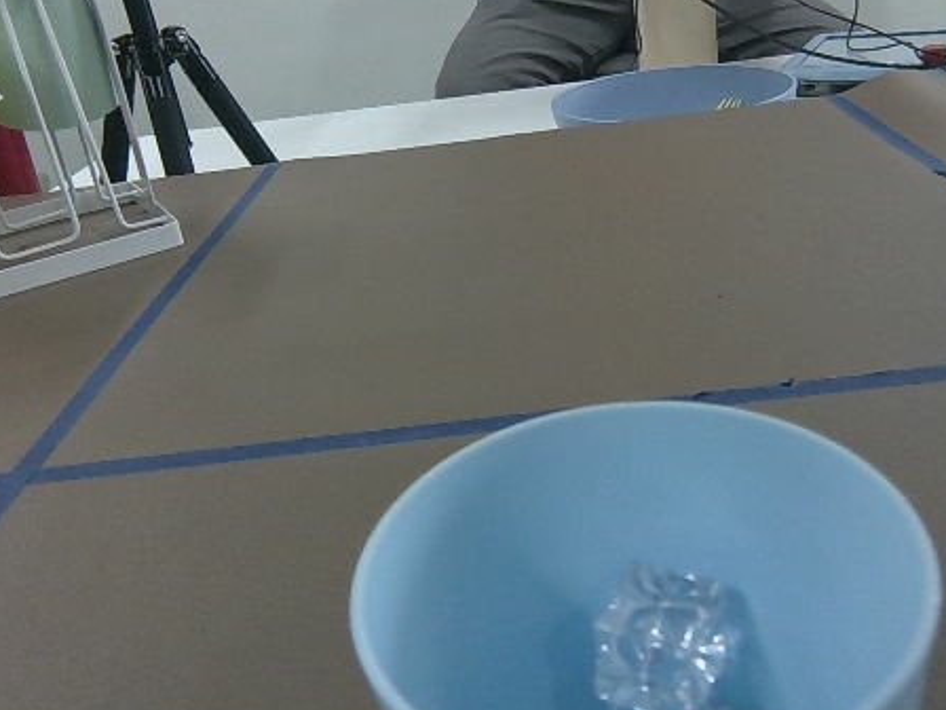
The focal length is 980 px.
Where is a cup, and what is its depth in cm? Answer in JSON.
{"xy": [490, 634], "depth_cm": 15.7}
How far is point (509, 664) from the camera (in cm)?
16.0
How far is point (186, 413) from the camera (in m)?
0.37
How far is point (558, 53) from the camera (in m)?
1.48
